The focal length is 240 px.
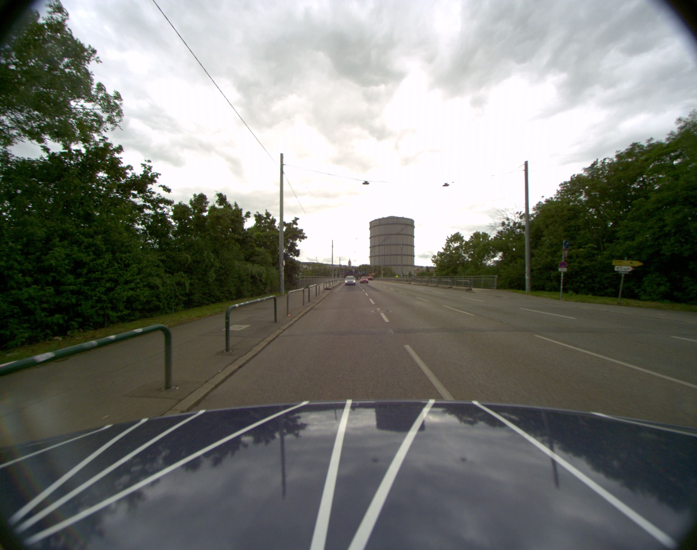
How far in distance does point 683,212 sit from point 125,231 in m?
26.3

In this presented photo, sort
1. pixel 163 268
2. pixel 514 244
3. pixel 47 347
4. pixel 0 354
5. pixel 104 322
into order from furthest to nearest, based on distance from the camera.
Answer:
pixel 514 244 → pixel 163 268 → pixel 104 322 → pixel 47 347 → pixel 0 354

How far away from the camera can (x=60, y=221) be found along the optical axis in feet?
20.4

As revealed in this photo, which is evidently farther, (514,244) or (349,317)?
(514,244)

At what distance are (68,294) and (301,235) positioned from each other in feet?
69.3

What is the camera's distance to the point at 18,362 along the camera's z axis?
4409mm

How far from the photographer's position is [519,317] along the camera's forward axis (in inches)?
373

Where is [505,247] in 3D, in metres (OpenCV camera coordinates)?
(17.07, -3.32, 26.78)

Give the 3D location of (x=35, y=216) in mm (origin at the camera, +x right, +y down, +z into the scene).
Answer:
(-7326, -1421, 5698)

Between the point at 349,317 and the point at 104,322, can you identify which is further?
the point at 349,317

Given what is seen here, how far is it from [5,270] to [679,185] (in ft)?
89.6

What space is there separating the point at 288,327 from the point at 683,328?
40.4ft

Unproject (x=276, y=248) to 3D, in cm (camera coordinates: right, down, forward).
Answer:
(-647, -262, 2171)

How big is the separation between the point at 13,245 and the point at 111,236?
1613 millimetres

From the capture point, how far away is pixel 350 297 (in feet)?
61.4

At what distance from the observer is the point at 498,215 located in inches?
1030

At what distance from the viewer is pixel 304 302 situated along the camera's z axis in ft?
46.3

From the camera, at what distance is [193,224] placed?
1084 cm

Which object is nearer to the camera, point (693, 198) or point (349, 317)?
point (349, 317)

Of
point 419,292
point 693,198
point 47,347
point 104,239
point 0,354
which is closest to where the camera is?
point 0,354

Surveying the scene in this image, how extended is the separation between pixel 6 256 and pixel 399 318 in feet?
32.8

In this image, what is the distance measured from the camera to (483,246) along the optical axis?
101 feet

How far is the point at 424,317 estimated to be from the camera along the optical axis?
9470 millimetres
